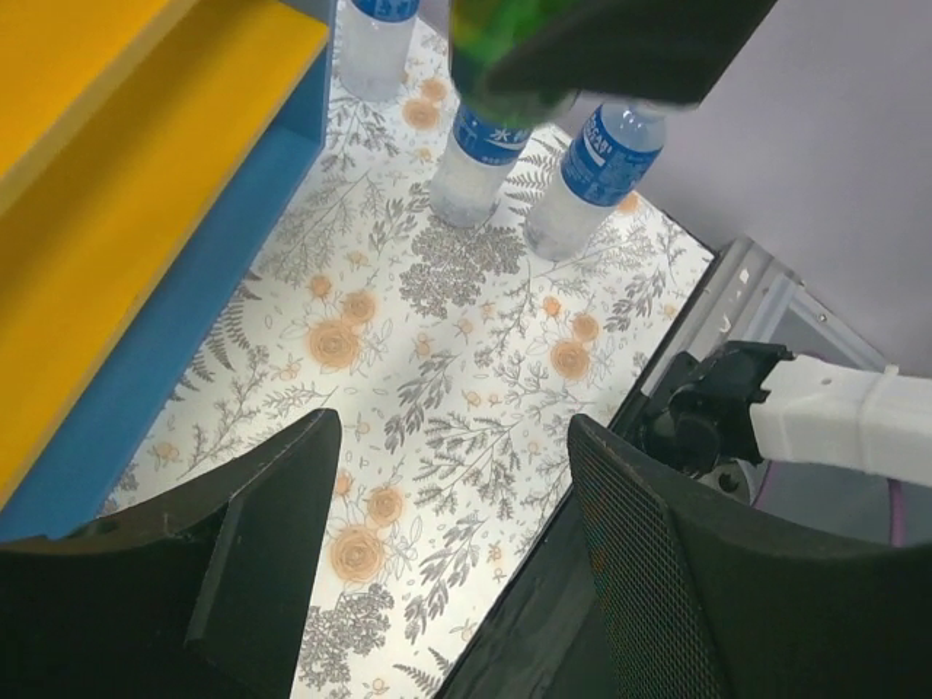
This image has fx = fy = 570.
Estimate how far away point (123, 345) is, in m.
0.432
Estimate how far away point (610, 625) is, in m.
0.107
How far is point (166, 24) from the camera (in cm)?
23.6
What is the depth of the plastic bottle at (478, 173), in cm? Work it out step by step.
Actual size ≈ 5.9 cm
Endpoints: (441, 159), (502, 182)
Apparent size = sqrt((502 - 441)^2 + (182 - 159)^2) = 65 px
Distance from the camera = focal length * actual size / apparent size = 570 * 5.9 / 65 = 51.7 cm
